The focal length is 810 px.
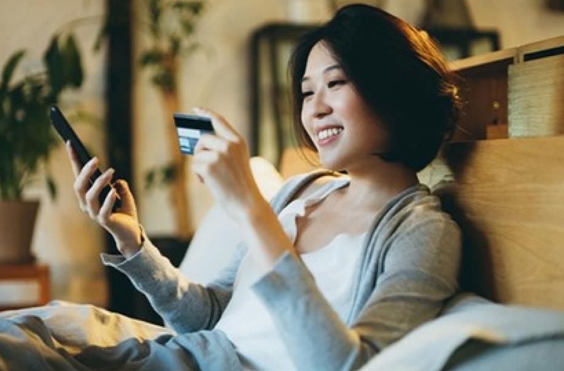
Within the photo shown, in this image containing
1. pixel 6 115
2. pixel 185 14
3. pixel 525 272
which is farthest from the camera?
pixel 185 14

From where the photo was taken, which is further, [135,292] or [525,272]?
[135,292]

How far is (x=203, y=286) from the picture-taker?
141 cm

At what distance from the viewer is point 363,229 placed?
1197 millimetres

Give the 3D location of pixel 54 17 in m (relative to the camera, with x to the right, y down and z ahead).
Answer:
(-0.88, -0.65, 3.13)

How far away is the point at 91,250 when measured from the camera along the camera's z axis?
3202 millimetres

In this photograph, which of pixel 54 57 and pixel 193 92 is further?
pixel 193 92

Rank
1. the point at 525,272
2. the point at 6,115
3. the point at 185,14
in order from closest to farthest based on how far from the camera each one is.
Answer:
the point at 525,272 → the point at 6,115 → the point at 185,14

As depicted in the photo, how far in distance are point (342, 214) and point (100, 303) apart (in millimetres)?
2188

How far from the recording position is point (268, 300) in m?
0.91

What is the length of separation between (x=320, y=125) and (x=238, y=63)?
2.24 metres

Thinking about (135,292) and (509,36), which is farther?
(509,36)

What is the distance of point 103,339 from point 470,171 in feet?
1.97

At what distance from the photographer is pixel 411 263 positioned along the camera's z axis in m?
1.01

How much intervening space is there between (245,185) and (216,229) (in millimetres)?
714

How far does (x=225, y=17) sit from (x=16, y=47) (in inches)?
33.2

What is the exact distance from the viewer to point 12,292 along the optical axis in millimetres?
3091

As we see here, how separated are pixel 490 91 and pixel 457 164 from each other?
22 cm

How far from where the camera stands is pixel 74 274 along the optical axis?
3192 millimetres

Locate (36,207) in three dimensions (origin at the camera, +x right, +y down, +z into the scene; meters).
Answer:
(-0.84, 0.08, 2.76)

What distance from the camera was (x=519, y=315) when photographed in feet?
2.84

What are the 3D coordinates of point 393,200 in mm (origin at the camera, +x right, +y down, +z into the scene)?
(159, 22, 1159)

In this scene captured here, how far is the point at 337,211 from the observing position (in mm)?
1273
